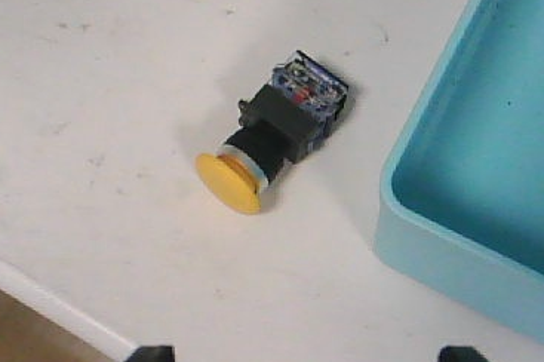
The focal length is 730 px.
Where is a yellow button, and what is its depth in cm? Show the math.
Position in the image: (224, 177)
Edge pixels: (203, 155), (258, 210)
Span in the image = sqrt((258 - 203)^2 + (210 - 155)^2) = 78 px
Actual span ≈ 3.6 cm
Distance = focal length * actual span / span in the image = 730 * 3.6 / 78 = 33.7 cm
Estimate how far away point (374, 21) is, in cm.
39.5
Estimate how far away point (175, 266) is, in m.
0.355
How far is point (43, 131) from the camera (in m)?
0.371
